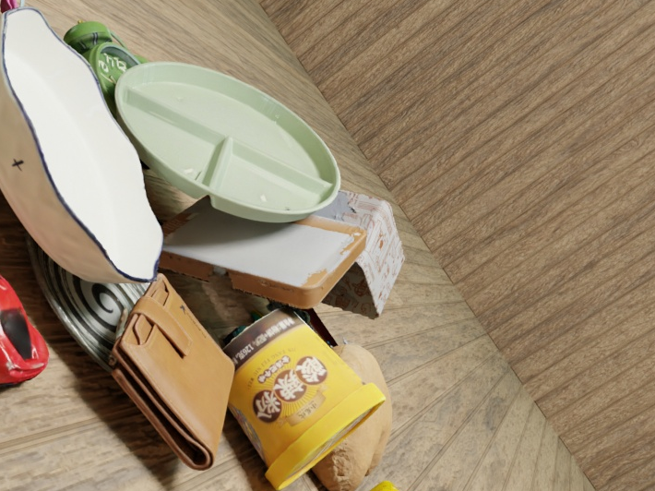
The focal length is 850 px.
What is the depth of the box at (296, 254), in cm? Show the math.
Opposite edges: (164, 228), (403, 259)
Real size ≈ 23.9 cm
Size in the image = √((403 - 164)² + (259 - 228)²) = 241 px
Distance from the camera = focal length × real size / size in the image = 850 × 23.9 / 241 = 84.3 cm
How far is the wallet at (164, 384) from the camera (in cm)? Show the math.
Opposite edges: (159, 274), (204, 469)
Real size ≈ 14.3 cm
Size in the image = √((204 - 159)² + (469 - 274)²) = 200 px
Distance from the camera = focal length × real size / size in the image = 850 × 14.3 / 200 = 60.8 cm
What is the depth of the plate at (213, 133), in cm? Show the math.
Opposite edges: (115, 86), (335, 197)
Real size ≈ 23.4 cm
Size in the image = √((335 - 115)² + (197 - 86)²) = 246 px
Distance from the camera = focal length × real size / size in the image = 850 × 23.4 / 246 = 80.9 cm
